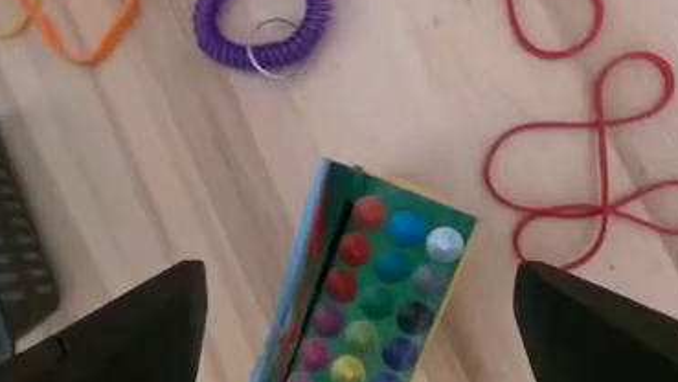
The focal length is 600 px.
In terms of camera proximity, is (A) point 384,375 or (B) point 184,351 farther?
(A) point 384,375

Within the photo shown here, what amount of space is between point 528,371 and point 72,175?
0.627ft

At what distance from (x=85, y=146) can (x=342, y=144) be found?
0.347ft

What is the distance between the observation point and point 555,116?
0.21 metres

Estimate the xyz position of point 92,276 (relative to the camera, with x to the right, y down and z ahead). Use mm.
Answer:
(-101, 35, 238)

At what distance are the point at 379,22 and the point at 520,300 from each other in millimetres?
139

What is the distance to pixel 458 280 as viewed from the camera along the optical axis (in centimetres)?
21.6

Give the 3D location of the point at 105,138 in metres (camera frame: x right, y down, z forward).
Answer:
(-0.095, -0.021, 0.236)

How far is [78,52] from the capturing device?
0.24 m

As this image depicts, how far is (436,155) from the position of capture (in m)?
0.22

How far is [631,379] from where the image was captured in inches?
3.00

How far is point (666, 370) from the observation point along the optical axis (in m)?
0.07

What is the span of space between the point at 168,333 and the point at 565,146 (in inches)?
6.52

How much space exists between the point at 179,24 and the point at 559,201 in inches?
6.17

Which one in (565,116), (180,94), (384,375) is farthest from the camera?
(180,94)

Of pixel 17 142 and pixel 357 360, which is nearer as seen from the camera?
pixel 357 360

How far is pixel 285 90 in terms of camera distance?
0.736ft

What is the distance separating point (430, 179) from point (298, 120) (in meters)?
0.05

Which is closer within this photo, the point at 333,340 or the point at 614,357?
the point at 614,357

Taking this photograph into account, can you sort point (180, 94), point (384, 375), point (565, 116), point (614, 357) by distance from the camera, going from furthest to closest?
1. point (180, 94)
2. point (565, 116)
3. point (384, 375)
4. point (614, 357)

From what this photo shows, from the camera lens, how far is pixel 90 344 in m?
0.07

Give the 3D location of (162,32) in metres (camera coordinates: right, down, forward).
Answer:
(-0.070, -0.063, 0.231)

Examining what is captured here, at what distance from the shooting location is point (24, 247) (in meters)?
0.22
